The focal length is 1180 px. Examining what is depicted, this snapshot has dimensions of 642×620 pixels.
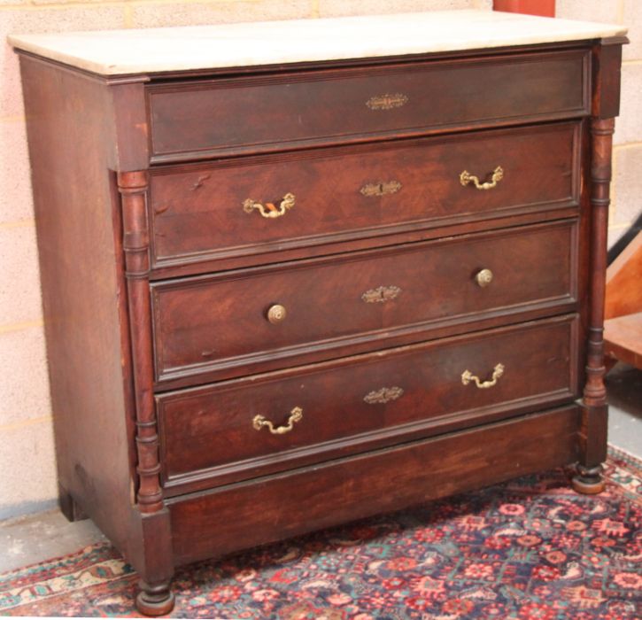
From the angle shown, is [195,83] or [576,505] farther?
[576,505]

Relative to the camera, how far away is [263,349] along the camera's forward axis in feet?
7.92

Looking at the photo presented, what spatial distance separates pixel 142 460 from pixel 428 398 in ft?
2.21

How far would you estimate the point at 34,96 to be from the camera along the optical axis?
98.9 inches

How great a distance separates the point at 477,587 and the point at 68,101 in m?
1.31

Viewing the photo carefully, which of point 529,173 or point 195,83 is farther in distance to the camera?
point 529,173

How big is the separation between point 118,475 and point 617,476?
4.24 feet

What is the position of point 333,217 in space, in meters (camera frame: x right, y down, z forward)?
(0.03, -0.19, 2.40)

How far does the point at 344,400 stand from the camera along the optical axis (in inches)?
99.9

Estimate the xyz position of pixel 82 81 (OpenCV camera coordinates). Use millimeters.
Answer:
(-445, -427, 2211)

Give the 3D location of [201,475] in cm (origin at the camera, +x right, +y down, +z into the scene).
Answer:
(-24, 34, 241)

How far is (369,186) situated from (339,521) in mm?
740

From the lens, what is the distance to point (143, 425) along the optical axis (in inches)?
90.7

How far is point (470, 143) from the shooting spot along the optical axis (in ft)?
8.24

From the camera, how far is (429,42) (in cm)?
237

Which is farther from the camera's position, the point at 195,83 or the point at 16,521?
the point at 16,521

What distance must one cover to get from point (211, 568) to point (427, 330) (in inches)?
27.8

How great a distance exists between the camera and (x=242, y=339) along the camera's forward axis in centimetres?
239

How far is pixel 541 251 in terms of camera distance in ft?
8.79

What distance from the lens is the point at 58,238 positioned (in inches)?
100

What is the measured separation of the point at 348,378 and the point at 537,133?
2.23 ft
